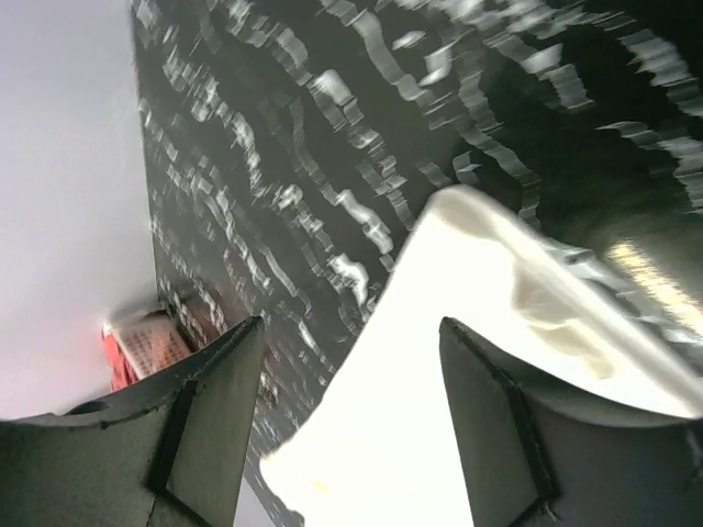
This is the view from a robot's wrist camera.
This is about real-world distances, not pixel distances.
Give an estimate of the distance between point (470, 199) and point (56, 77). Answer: ~441 mm
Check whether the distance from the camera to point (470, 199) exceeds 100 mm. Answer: Yes
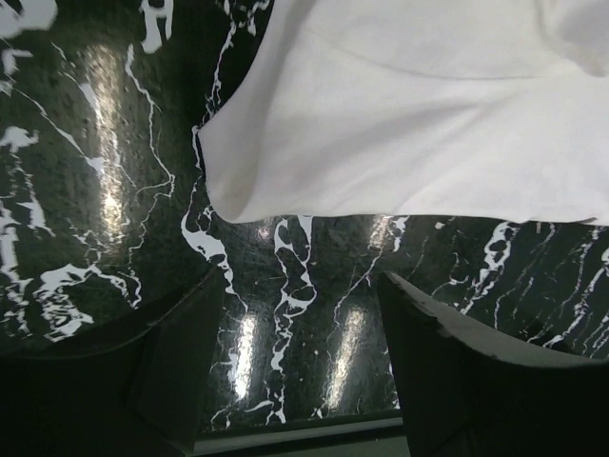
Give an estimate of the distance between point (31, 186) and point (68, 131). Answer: ~34 mm
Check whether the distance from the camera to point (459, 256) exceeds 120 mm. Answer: Yes
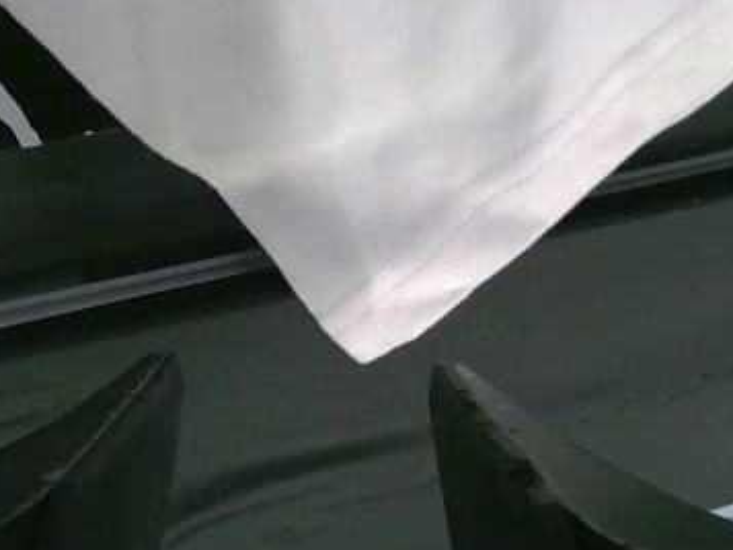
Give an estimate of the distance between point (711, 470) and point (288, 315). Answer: ~159 mm
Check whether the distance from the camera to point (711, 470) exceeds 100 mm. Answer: Yes
